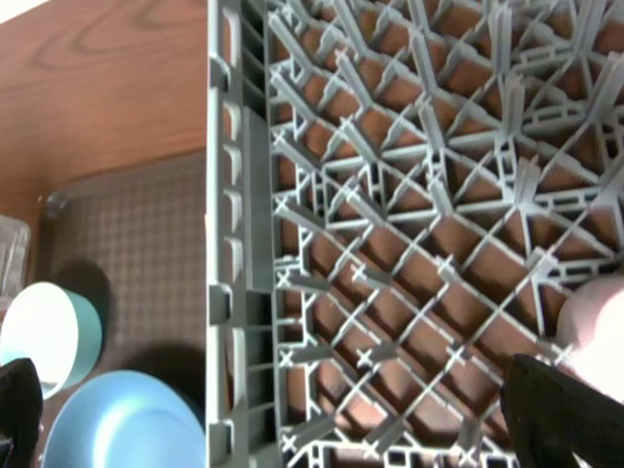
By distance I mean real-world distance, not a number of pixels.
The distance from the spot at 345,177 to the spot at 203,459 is 28 centimetres.
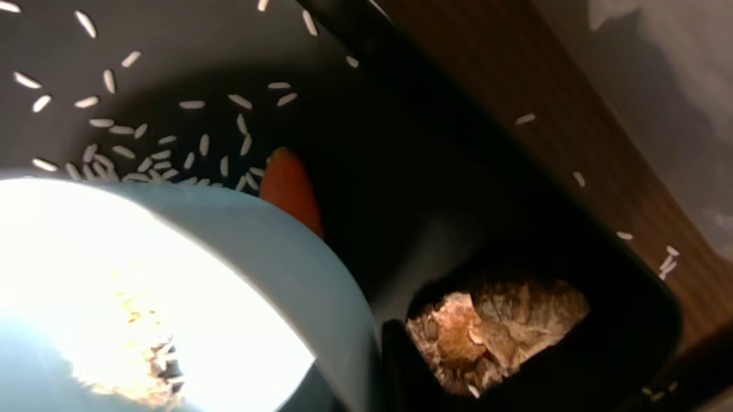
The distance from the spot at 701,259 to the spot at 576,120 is 8 centimetres.
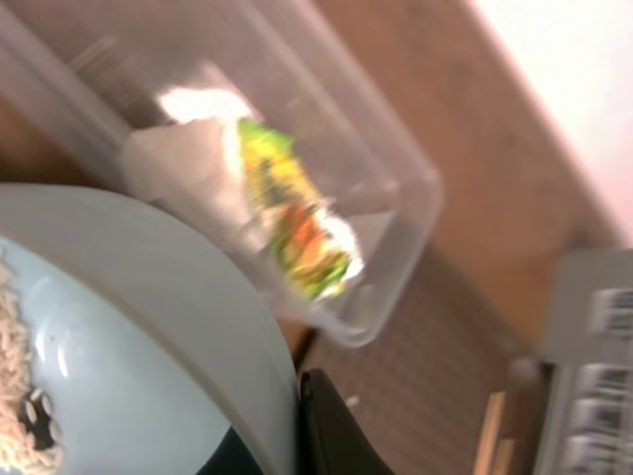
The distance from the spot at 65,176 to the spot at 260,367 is 22 centimetres.
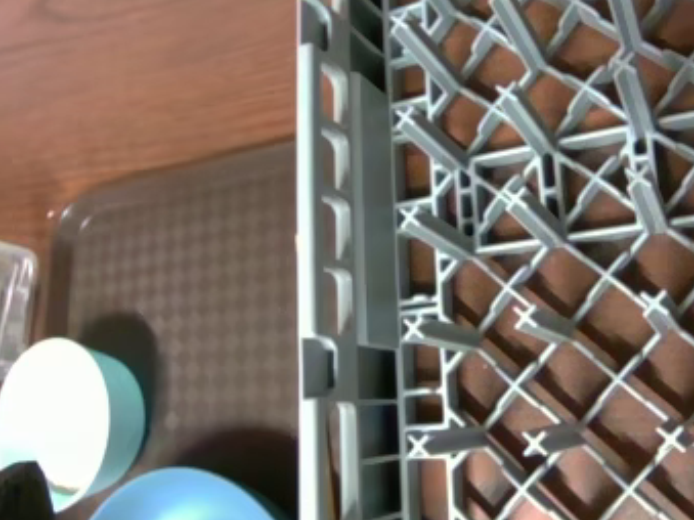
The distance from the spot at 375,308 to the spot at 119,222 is 27 centimetres.
